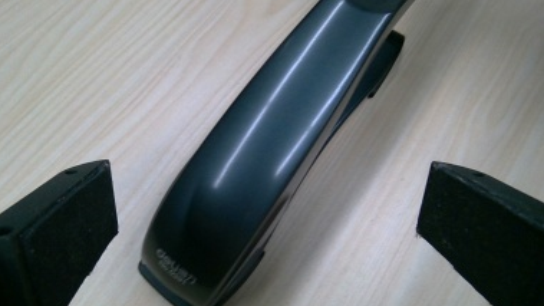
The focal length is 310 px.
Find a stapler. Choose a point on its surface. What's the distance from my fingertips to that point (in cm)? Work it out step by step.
Where the fingertips would meet: pixel (273, 189), depth ≈ 11.2 cm
Stapler: pixel (221, 210), depth ≈ 11.5 cm
Forward = object depth - fingertip depth = 11.5 - 11.2 = 0.3 cm
Right of the fingertips ≈ -1.9 cm
Down from the fingertips ≈ 0.8 cm
Total distance = √(forward² + right² + down²) = √(0.3² + (-1.9)² + 0.8²) = 2.1 cm
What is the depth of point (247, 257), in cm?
12.4
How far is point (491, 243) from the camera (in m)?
0.07
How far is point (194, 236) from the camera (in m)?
0.12
